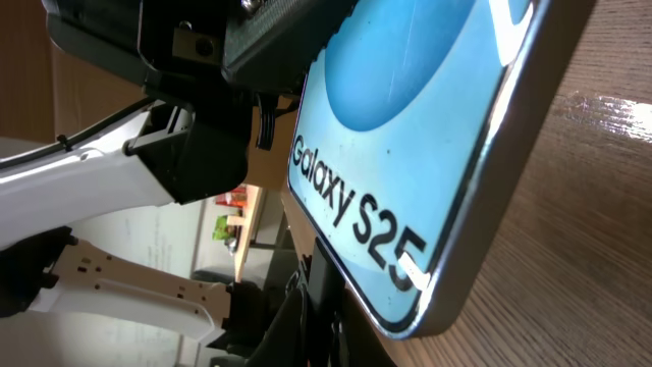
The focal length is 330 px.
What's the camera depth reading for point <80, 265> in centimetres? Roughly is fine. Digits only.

33

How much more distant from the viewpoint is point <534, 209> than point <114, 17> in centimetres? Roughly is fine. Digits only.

5

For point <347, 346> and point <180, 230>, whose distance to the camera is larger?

point <180, 230>

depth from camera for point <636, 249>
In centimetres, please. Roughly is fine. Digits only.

16

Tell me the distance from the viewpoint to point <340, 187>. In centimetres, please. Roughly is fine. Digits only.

7

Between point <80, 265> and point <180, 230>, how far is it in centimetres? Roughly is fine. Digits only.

218

